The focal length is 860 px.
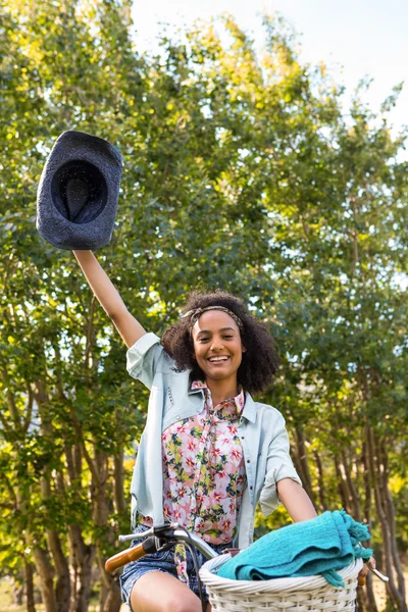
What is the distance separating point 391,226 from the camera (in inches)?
561

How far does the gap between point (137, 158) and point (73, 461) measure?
14.5 ft

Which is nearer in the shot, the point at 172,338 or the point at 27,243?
the point at 172,338

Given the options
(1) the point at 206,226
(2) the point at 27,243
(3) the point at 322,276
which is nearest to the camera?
(2) the point at 27,243

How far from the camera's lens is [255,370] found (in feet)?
12.2

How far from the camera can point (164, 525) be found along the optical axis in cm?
261

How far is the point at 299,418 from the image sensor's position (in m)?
11.9

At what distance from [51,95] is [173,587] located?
9.04 m

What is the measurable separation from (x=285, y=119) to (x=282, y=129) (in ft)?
1.40

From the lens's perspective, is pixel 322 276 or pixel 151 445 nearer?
pixel 151 445

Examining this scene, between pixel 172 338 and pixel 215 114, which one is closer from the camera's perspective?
pixel 172 338

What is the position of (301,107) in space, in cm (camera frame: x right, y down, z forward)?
(161, -328, 1421)

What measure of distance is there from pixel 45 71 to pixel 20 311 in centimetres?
326

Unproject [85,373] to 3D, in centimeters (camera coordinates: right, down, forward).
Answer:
(-125, 72, 907)

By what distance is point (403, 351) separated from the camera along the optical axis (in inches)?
504

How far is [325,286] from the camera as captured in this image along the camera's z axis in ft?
41.9

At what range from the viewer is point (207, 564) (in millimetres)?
2342

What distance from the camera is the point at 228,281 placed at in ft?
31.4

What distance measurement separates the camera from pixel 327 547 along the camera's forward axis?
212cm

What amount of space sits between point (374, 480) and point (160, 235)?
8.40 meters

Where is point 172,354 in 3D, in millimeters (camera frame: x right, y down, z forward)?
(-129, 202, 3576)

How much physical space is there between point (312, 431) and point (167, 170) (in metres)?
6.42

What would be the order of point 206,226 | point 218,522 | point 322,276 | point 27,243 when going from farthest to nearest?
1. point 322,276
2. point 206,226
3. point 27,243
4. point 218,522
